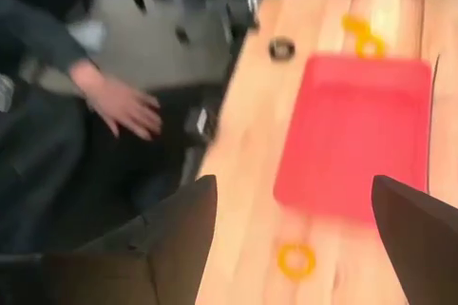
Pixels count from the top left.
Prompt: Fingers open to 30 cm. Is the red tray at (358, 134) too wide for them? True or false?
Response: False.

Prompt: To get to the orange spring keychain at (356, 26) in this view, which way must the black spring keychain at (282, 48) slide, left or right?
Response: Right.

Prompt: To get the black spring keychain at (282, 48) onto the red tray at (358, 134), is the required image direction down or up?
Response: Down.

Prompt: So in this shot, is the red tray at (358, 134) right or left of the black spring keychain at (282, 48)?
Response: Right.

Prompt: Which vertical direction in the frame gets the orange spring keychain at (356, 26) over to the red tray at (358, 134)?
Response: Down.

